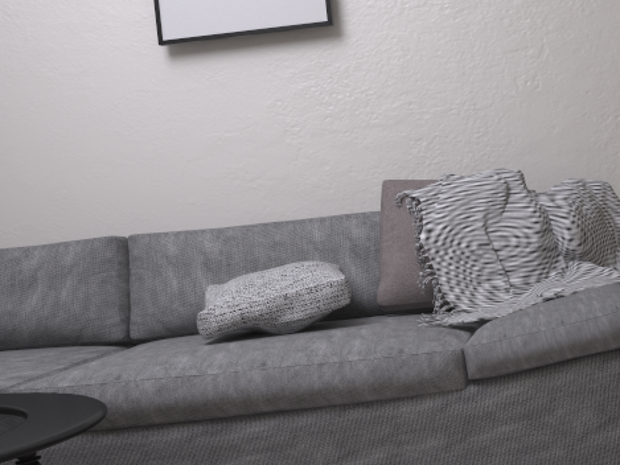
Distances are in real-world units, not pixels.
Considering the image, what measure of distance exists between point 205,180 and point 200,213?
0.11 metres

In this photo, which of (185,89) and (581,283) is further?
(185,89)

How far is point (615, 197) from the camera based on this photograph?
3334 mm

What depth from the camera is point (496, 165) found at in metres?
3.70

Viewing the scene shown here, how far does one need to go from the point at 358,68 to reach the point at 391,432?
4.95 feet

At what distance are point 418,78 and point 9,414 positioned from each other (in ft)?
6.06

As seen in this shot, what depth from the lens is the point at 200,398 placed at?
2.72 m

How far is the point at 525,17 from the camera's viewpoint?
3.66m

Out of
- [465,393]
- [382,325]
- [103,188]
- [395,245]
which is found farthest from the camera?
[103,188]

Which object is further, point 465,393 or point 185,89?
point 185,89

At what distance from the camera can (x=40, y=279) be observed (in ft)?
12.0

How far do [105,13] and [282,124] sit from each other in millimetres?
703

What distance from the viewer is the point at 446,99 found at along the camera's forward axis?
3726 mm

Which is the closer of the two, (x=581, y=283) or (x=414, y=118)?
(x=581, y=283)

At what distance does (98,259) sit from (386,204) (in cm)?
91

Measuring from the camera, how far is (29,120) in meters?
4.05

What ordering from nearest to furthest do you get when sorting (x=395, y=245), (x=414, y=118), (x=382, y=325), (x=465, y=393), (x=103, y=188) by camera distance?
(x=465, y=393) → (x=382, y=325) → (x=395, y=245) → (x=414, y=118) → (x=103, y=188)

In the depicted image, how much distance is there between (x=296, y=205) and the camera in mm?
3856

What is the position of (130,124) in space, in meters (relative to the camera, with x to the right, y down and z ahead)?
(-0.59, -0.36, 3.97)

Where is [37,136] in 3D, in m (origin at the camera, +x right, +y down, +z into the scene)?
(-0.90, -0.32, 4.05)

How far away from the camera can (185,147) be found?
12.9ft

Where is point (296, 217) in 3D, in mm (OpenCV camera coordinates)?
(-41, -50, 3856)

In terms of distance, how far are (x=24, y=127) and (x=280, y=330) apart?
1451mm
